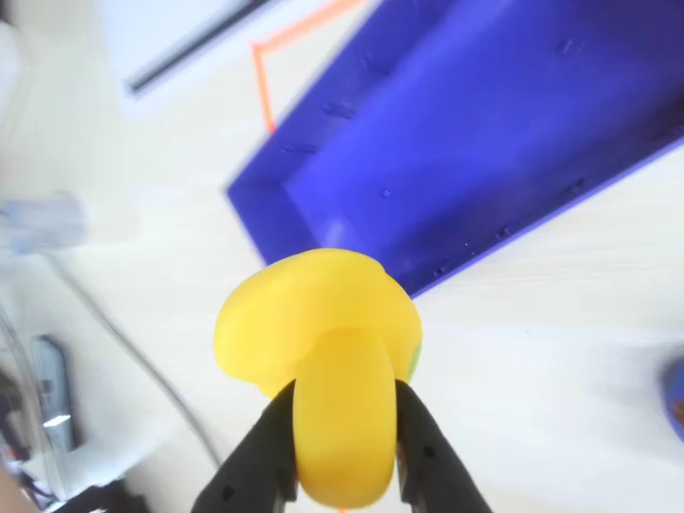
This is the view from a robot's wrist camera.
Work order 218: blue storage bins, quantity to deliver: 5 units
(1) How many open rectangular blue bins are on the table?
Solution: Just one
(2) Would the blue box @ 481,138 be more than 0.26 m from the camera in this shot?
Solution: no
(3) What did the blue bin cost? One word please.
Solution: Unknown
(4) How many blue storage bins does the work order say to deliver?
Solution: The work order says to deliver 5 units.
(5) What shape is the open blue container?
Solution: It's rectangular.
